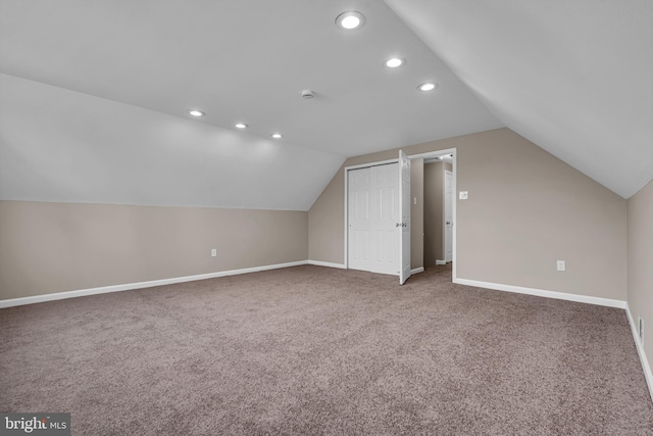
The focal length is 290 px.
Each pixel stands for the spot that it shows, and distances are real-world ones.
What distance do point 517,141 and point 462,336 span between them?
289cm

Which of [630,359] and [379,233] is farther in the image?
[379,233]

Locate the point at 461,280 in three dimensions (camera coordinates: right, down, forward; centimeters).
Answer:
(204, 94, 438)

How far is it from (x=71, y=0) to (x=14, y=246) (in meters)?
3.22

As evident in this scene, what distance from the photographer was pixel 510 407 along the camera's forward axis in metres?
1.53

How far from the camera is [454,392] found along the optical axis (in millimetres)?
1665

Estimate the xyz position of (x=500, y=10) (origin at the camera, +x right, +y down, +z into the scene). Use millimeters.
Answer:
(641, -764, 1067)

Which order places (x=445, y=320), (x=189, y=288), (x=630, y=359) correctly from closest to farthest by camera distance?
1. (x=630, y=359)
2. (x=445, y=320)
3. (x=189, y=288)

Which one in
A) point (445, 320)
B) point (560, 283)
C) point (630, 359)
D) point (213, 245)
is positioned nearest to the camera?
point (630, 359)

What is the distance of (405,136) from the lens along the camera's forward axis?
4480mm

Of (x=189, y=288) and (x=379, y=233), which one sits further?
(x=379, y=233)

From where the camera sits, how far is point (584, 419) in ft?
4.78

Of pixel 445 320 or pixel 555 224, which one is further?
pixel 555 224

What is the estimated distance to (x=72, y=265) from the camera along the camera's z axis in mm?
3756

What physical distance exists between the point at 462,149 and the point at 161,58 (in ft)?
13.1

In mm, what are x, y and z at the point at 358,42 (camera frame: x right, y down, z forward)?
(228, -1245, 2055)

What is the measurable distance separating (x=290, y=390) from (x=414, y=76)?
262 cm

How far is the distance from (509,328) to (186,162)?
174 inches

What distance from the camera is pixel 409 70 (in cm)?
247

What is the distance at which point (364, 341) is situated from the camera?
237 centimetres

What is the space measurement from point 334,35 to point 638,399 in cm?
283

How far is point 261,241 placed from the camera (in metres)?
5.84

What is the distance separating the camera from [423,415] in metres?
1.48
